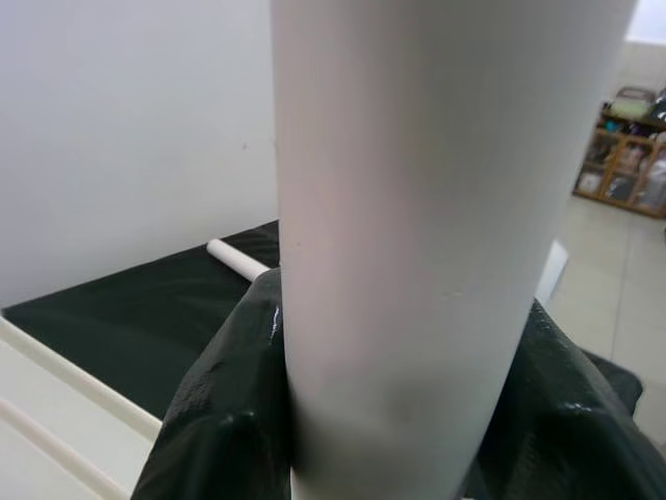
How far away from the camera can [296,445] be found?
0.215 feet

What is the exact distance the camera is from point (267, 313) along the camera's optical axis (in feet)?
0.220

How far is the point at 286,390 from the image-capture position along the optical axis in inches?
2.50

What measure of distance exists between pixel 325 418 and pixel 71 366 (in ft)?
1.389

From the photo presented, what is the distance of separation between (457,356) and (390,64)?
3.8 centimetres

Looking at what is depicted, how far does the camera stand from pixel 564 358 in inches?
2.37

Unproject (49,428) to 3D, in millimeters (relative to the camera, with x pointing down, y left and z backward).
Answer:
(146, 233, -332)

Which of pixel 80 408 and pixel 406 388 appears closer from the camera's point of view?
pixel 406 388

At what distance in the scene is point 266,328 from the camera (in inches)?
2.51

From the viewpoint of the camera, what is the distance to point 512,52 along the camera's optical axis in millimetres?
45

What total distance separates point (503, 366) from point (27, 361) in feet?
1.522

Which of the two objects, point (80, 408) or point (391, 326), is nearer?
point (391, 326)

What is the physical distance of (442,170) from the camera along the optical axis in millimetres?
53

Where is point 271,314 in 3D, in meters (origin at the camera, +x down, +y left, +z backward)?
(0.011, 0.011, -0.067)

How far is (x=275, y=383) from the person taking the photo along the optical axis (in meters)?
0.059

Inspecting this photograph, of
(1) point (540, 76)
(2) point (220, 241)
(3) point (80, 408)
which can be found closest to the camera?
(1) point (540, 76)

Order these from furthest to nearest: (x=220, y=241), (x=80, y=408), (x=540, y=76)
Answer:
(x=220, y=241), (x=80, y=408), (x=540, y=76)

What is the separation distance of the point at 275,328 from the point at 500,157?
0.040 m

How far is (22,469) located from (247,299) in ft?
1.151

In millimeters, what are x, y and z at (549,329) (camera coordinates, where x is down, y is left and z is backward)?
(13, -34, -65)

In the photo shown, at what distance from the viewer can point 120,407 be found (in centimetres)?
35.6

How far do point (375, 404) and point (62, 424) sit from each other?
383mm
